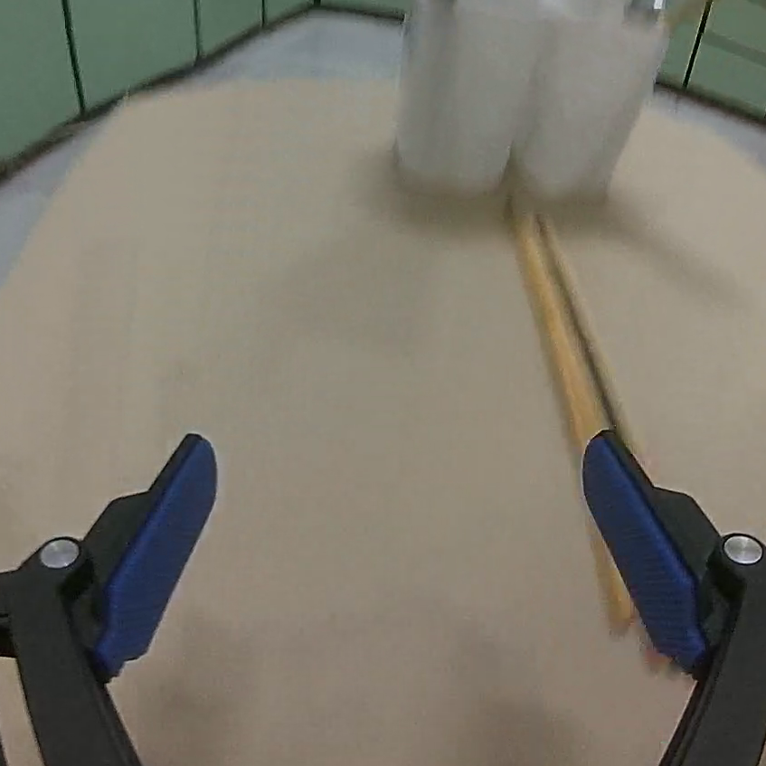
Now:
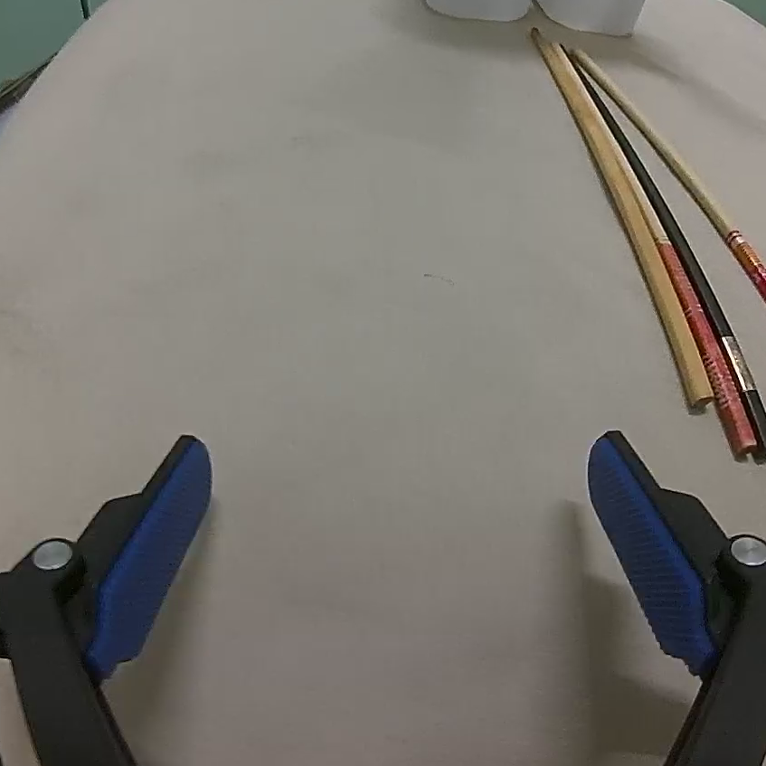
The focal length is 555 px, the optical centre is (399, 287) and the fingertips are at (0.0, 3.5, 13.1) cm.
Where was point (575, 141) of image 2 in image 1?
[536, 352]
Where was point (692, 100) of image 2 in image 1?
[656, 272]
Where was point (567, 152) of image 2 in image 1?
[528, 365]
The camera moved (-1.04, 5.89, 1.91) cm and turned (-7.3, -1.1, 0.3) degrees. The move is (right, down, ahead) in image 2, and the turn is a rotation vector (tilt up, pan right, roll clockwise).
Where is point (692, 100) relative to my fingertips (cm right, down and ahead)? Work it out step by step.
Same point in image 1: (656, 272)
Lens distortion: too large to triangulate
Estimated depth: about 26.4 cm
Right of the camera: about 16.2 cm
Down from the camera: about -10.4 cm
Offset = (right, down, depth) - fingertips = (16.2, -10.4, 26.4) - (0.0, 3.5, 13.1) = (16.2, -13.9, 13.3) cm
Between the fingers? no
